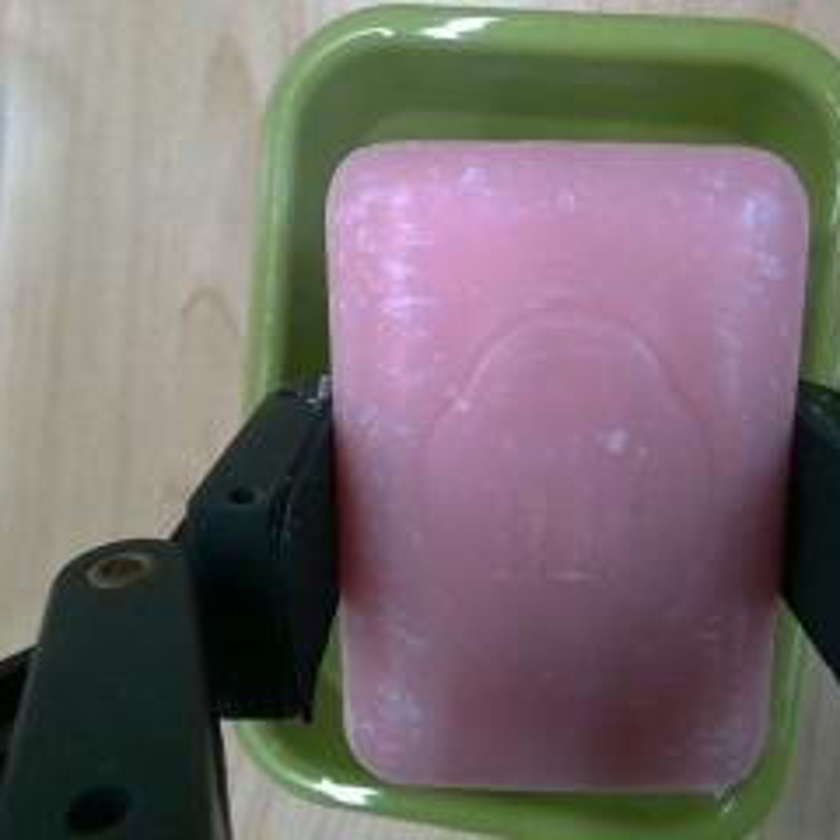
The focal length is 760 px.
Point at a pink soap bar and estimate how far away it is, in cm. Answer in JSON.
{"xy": [565, 278], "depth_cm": 7.2}
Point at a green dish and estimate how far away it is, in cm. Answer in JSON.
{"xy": [432, 75], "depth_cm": 11.7}
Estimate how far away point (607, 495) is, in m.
0.07
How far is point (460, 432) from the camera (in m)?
0.07
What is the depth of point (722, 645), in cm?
8.0
